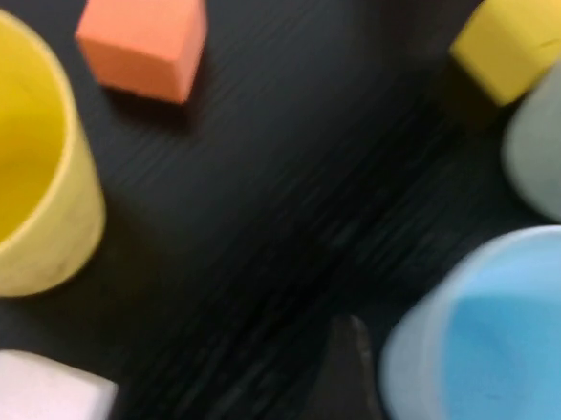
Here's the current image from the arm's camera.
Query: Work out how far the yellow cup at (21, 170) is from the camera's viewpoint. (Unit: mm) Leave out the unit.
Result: 226
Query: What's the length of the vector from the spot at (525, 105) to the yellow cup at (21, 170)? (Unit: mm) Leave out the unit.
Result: 199
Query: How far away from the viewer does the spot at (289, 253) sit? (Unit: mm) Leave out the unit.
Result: 234
